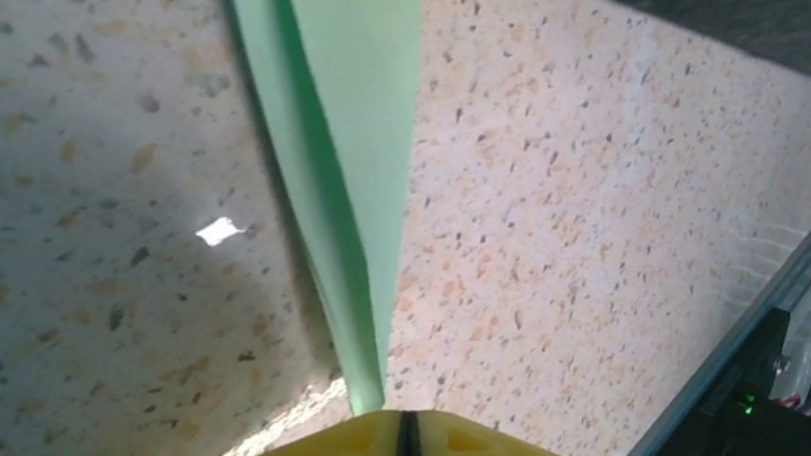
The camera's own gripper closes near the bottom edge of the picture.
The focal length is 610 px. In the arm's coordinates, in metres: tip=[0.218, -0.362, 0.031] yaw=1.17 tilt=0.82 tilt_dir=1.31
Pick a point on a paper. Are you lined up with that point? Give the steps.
Paper: at (347, 77)
Where the gripper would land if lowered straight down: (324, 383)
Gap right in the picture ≈ 0.006 m
Gap up in the picture ≈ 0.052 m
Picture right, in the arm's axes = (cos(yaw), sin(yaw)) = (cos(1.17), sin(1.17)) = (0.390, 0.921)
Picture up, in the arm's axes = (-sin(yaw), cos(yaw)) = (-0.921, 0.390)
Move = gap right × picture right + gap up × picture up = 0.006 × (0.390, 0.921) + 0.052 × (-0.921, 0.390) = (-0.046, 0.026) m
Goal = tip + move = (0.218, -0.362) + (-0.046, 0.026) = (0.172, -0.336) m
Length of the move = √((-0.046)² + 0.026²) = 0.053 m
Lined up (within 0.02 m)? 0.053 ≥ 0.02, so no
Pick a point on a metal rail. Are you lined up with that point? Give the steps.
Metal rail: at (764, 309)
Where the gripper would land if lowered straight down: (324, 383)
Gap right in the picture ≈ 0.327 m
Gap up in the picture ≈ -0.119 m (measured in the arm's xy plane; from this camera angle, the point appears above the landing spot)
Picture right, in the arm's axes = (cos(yaw), sin(yaw)) = (cos(1.17), sin(1.17)) = (0.390, 0.921)
Picture up, in the arm's axes = (-sin(yaw), cos(yaw)) = (-0.921, 0.390)
Move = gap right × picture right + gap up × picture up = 0.327 × (0.390, 0.921) + (-0.119) × (-0.921, 0.390) = (0.237, 0.255) m
Goal = tip + move = (0.218, -0.362) + (0.237, 0.255) = (0.455, -0.107) m
Length of the move = √(0.237² + 0.255²) = 0.348 m
Lined up (within 0.02 m)? 0.348 ≥ 0.02, so no
